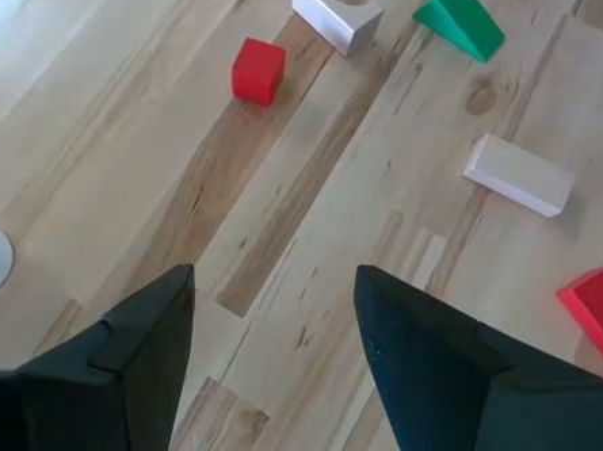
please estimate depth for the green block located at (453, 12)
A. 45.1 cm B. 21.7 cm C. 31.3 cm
C. 31.3 cm
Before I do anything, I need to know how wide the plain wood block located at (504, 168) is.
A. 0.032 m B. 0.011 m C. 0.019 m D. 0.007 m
A. 0.032 m
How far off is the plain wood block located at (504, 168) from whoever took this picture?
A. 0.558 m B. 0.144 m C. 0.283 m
C. 0.283 m
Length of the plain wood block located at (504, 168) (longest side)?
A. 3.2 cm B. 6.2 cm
B. 6.2 cm
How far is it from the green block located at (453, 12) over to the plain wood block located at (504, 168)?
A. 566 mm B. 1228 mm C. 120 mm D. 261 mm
C. 120 mm
